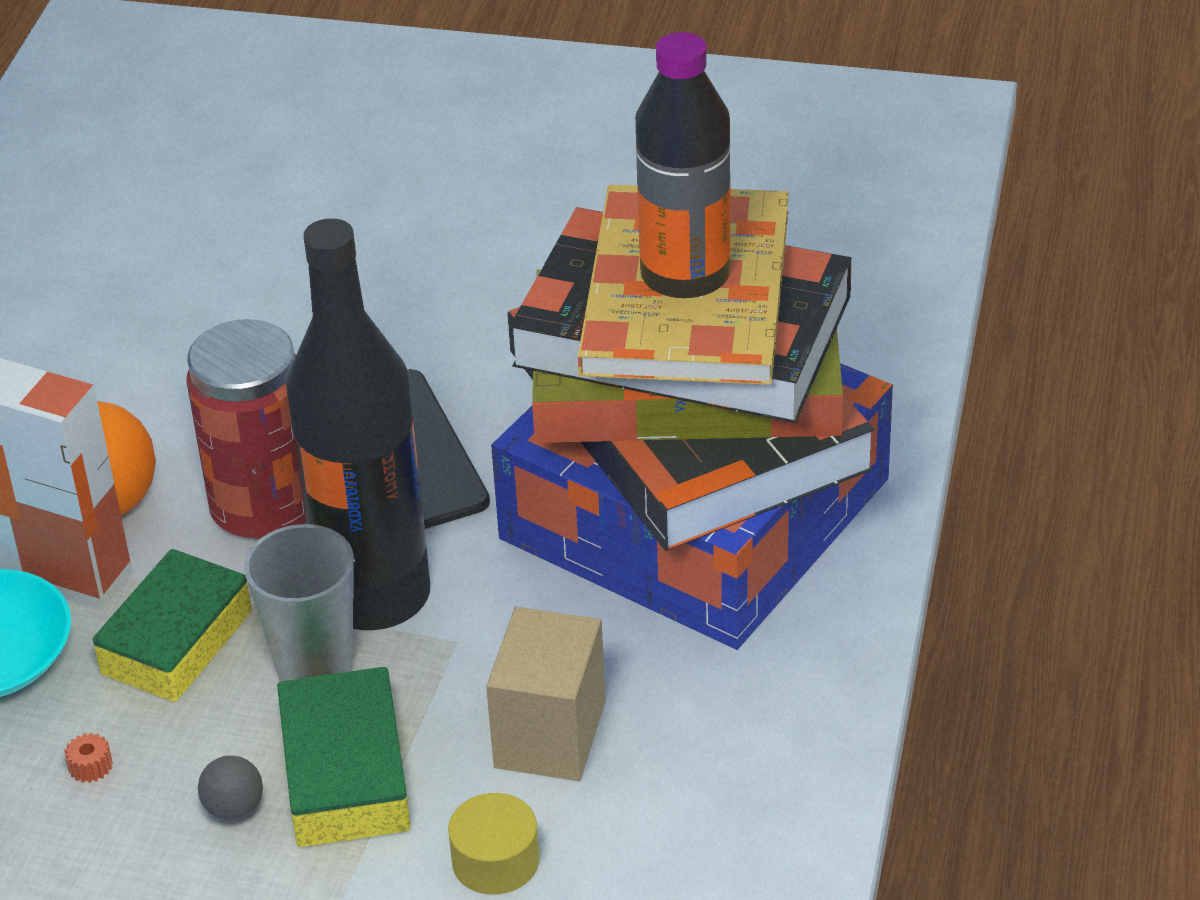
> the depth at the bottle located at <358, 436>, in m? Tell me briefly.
The camera is 1.74 meters from the bottle located at <358, 436>.
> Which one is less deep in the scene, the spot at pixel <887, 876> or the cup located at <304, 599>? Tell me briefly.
The cup located at <304, 599> is closer.
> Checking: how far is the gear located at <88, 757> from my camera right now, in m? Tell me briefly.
I'd estimate 1.76 meters.
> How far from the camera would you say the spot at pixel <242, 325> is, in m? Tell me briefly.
Depth: 1.87 meters.
